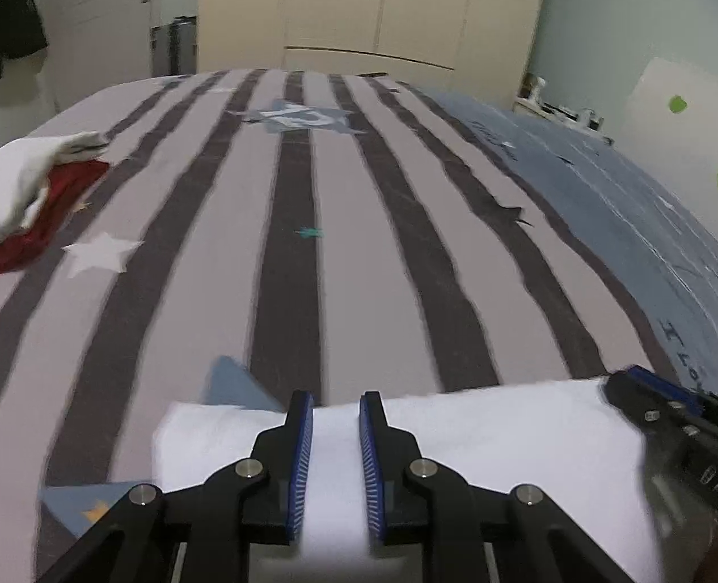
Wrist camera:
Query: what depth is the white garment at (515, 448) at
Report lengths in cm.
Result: The white garment at (515, 448) sits about 13.1 cm away.
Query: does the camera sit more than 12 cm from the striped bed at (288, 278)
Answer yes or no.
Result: yes
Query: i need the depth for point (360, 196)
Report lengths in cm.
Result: Point (360, 196) sits about 30.4 cm away.
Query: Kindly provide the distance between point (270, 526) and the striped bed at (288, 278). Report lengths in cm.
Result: About 16.6 cm, straight-line.
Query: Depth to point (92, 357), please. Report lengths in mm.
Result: Depth: 144 mm.
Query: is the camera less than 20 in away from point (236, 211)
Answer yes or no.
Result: yes
